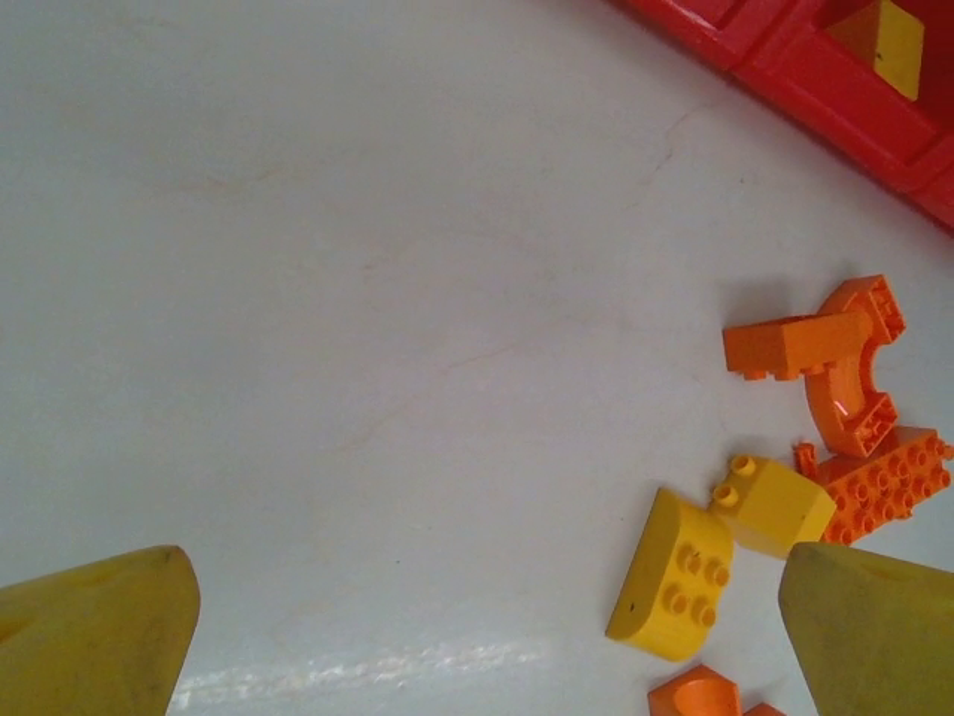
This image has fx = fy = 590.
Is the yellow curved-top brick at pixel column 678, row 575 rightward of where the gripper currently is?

Yep.

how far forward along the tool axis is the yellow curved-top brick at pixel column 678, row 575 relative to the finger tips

96 millimeters.

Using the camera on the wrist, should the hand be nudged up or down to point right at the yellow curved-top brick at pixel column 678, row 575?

Down.

